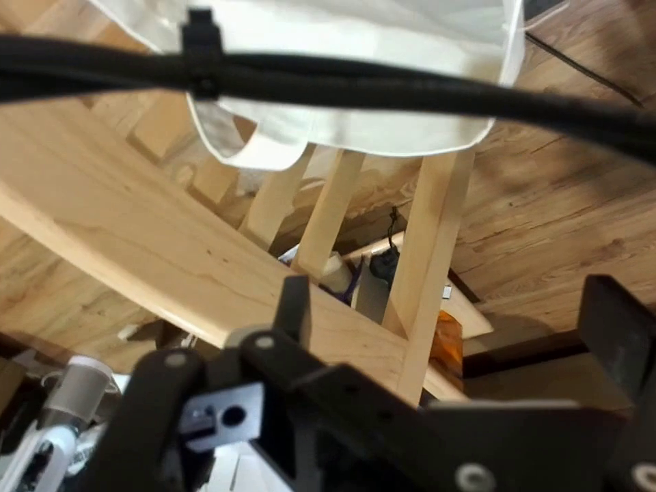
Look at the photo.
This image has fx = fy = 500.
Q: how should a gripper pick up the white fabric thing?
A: pinch it by the loop handle and lift slowly so the fabric doesn't snag on the wooden slats.
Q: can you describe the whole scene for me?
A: the camera looks down past a black gripper and a dark cable at a curved, light wooden piece with slats, with a wood-look floor behind it. a white fabric bag with a loop handle is near the top, and some small items, including something shiny and orange, are around the slats. there's also a clear and white plastic container in the lower left corner.
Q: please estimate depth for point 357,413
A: approx. 8.7 centimeters
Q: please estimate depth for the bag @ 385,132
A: approx. 30.2 centimeters
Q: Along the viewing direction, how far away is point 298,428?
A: approx. 9.8 centimeters
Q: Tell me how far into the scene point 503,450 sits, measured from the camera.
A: approx. 8.4 centimeters
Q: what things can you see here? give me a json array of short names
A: ["white fabric bag", "curved wooden piece with slats", "wood-look floor", "black cable", "black gripper parts", "shiny orange item", "clear and white plastic container"]
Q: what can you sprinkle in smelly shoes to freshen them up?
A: baking soda
